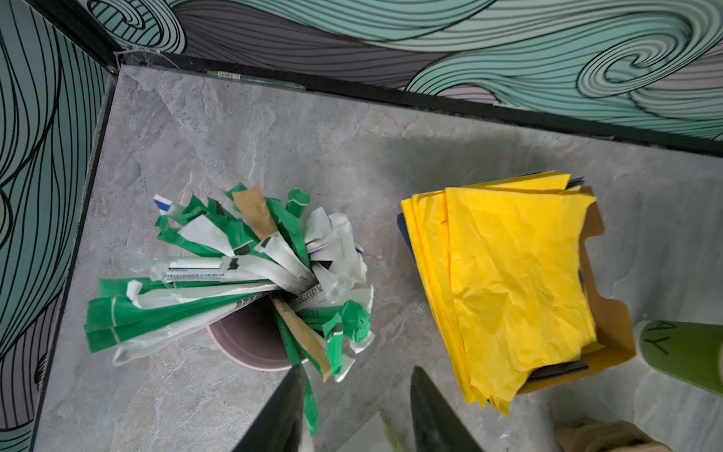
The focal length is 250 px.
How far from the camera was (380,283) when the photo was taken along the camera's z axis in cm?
34.8

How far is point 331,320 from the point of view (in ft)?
0.442

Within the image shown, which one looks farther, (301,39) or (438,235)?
(301,39)

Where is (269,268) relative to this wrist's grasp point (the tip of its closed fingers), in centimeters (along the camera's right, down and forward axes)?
(-5.3, -3.0, 6.3)

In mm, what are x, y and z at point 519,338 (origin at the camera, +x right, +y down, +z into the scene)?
(190, 115, 293)

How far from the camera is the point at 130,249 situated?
32.9 cm

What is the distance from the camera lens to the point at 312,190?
0.356m

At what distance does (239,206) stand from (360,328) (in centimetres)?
8.9

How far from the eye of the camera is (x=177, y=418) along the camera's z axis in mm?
311

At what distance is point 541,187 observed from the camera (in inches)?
11.55

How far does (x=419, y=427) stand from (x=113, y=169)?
45.1 cm

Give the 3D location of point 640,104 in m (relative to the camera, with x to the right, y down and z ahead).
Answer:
(0.439, -0.185, 0.390)

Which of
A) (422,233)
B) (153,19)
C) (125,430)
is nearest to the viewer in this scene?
(422,233)

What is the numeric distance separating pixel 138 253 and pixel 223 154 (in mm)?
162

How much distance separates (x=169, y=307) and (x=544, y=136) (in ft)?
1.664

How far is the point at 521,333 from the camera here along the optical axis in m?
0.295

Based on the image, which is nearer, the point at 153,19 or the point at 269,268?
the point at 269,268

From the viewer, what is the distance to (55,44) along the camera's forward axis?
32.2 centimetres

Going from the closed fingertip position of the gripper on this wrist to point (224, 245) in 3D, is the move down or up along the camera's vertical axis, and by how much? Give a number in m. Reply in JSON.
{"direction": "up", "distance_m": 0.044}

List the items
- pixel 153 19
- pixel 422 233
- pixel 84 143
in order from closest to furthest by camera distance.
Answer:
1. pixel 422 233
2. pixel 153 19
3. pixel 84 143

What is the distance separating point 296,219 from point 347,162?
24.8cm

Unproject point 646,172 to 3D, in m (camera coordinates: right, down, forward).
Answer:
(0.463, -0.090, 0.403)

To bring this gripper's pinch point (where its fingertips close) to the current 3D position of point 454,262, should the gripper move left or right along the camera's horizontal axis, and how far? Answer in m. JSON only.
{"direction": "right", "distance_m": 0.104}

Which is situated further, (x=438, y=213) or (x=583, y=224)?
(x=583, y=224)

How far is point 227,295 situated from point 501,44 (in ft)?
1.333

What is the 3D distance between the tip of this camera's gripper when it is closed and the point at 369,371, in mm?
270

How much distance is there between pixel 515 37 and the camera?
30.9 centimetres
